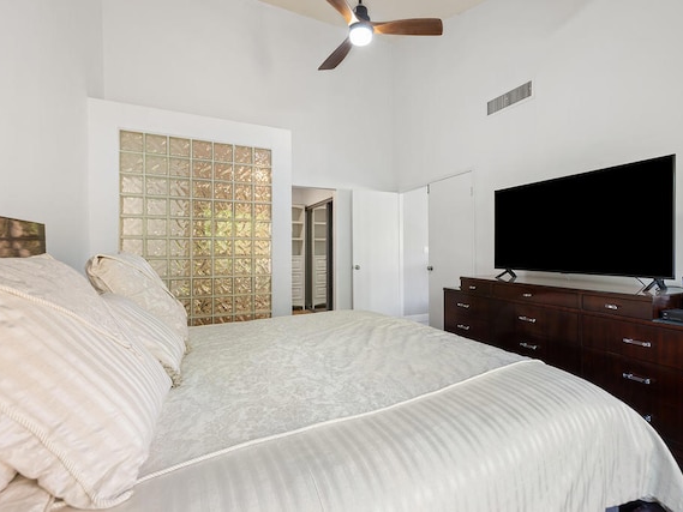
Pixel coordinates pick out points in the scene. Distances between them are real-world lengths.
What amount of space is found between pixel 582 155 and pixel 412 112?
250 centimetres

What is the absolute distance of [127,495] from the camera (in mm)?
577

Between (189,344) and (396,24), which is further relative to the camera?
(396,24)

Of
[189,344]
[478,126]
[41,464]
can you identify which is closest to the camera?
[41,464]

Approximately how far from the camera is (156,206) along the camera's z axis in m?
3.12

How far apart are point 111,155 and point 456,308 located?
3331 mm

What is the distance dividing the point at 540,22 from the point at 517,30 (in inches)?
9.3

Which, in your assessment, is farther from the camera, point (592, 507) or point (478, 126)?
point (478, 126)

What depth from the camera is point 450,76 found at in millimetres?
3910

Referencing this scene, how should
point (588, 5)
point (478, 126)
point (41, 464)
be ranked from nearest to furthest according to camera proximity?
point (41, 464) → point (588, 5) → point (478, 126)

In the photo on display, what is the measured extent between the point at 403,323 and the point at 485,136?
262cm

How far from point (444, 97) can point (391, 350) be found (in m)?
3.69

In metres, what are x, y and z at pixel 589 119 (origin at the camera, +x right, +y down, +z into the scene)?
(1.95, -1.07, 2.52)

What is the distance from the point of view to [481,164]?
138 inches

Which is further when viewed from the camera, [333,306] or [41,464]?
[333,306]

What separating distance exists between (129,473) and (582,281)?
2.99 m

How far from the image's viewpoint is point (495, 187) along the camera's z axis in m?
3.36

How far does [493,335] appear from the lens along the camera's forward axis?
2687mm

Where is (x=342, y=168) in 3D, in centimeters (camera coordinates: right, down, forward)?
(3, -123, 467)

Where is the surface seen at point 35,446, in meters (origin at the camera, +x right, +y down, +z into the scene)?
(-0.49, 0.31, 0.55)

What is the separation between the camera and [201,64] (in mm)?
3761

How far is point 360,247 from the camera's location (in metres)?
4.67

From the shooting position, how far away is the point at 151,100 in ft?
11.7
